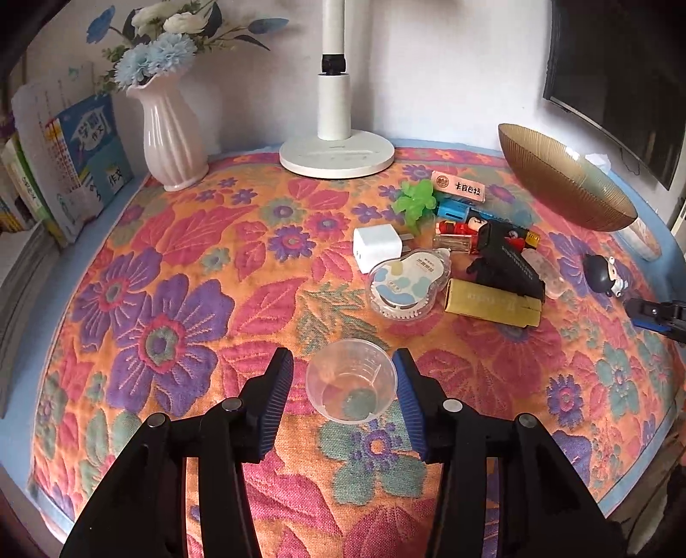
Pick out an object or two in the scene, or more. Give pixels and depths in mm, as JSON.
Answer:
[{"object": "ribbed pale pink ceramic vase", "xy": [171, 133], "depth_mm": 234}]

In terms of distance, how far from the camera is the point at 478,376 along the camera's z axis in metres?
0.140

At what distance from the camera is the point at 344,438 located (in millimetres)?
121

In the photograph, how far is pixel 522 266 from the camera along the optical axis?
0.536 ft

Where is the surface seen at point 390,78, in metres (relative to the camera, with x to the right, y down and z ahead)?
(0.084, -0.346, 0.331)

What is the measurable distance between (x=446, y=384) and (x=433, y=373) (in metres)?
0.011

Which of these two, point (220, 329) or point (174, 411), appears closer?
point (174, 411)

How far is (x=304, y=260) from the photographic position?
0.203 meters

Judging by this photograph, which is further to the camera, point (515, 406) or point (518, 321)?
point (518, 321)

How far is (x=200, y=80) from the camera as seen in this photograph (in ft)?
0.936

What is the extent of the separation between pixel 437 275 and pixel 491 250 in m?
0.042

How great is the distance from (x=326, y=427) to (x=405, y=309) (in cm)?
8.4

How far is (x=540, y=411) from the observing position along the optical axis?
0.119 m

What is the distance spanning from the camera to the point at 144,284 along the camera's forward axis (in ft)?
0.603

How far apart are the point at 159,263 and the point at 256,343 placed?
0.134 m

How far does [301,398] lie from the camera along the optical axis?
0.445 feet

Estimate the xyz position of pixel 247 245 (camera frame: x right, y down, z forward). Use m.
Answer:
(-0.080, -0.035, 0.215)

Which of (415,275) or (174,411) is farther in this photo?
(415,275)
